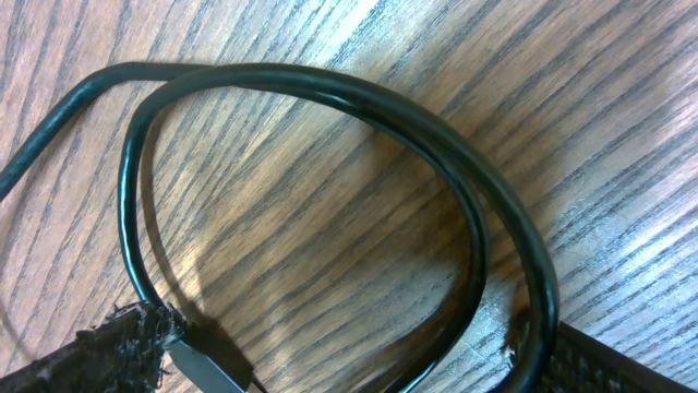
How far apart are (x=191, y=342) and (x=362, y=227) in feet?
0.23

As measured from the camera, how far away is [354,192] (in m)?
0.10

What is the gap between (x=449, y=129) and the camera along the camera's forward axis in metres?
0.08

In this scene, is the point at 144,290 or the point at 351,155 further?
the point at 144,290

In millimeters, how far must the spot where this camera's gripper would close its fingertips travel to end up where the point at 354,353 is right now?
23

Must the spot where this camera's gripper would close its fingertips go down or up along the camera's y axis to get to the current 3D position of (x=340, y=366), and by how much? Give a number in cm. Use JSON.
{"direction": "down", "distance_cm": 2.1}

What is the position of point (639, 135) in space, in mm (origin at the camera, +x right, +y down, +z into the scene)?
(65, -13, 78)

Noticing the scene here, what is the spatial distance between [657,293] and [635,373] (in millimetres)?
38

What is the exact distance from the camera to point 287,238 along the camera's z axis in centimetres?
10.5

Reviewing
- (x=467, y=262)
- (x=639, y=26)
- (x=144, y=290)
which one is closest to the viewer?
(x=639, y=26)

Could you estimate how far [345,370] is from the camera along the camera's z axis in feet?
0.38

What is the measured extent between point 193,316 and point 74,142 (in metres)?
0.07

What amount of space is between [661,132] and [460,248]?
0.166 ft

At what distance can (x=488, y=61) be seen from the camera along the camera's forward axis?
0.08m

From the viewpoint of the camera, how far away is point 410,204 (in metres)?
0.09

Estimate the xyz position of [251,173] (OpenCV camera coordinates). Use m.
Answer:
(-0.027, -0.006, 0.100)

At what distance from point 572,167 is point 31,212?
17.0cm

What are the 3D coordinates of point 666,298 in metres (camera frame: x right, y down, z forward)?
(0.079, 0.026, 0.087)

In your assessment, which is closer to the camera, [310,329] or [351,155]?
[351,155]

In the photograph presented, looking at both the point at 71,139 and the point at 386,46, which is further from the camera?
the point at 71,139

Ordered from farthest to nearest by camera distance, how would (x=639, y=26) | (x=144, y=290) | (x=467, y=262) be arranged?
(x=144, y=290) > (x=467, y=262) > (x=639, y=26)

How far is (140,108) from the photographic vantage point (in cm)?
9.6

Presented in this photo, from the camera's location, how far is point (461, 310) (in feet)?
0.32

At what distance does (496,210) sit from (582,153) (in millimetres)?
25

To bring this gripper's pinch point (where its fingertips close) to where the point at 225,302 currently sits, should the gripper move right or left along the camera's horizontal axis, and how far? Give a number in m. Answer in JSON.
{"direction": "left", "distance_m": 0.040}

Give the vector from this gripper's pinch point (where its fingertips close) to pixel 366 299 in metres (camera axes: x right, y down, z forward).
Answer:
(0.006, -0.004, 0.010)

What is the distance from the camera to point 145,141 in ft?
0.34
